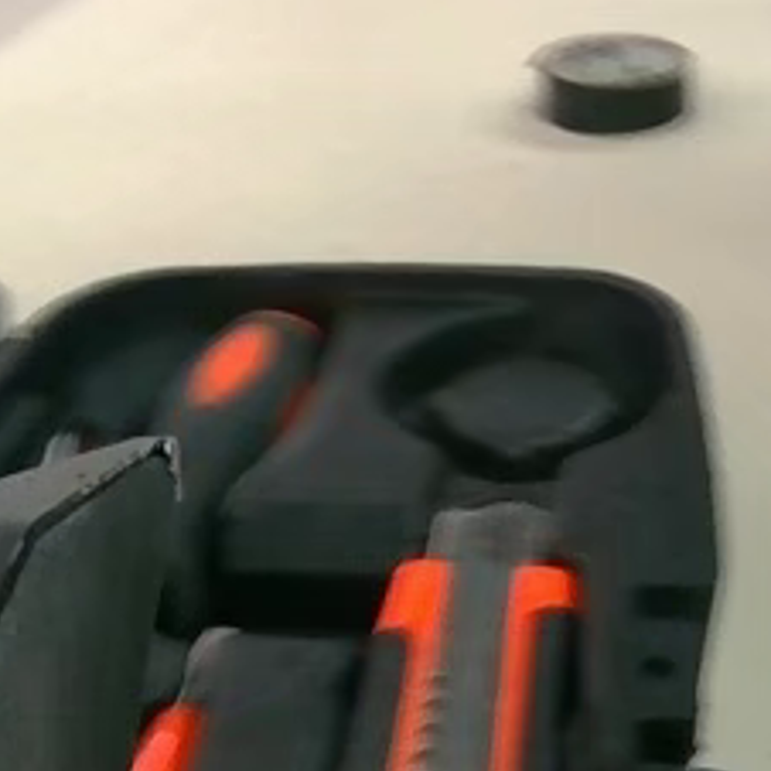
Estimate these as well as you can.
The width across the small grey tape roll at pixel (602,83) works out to 45 millimetres.
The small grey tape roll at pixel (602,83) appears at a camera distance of 413 millimetres.
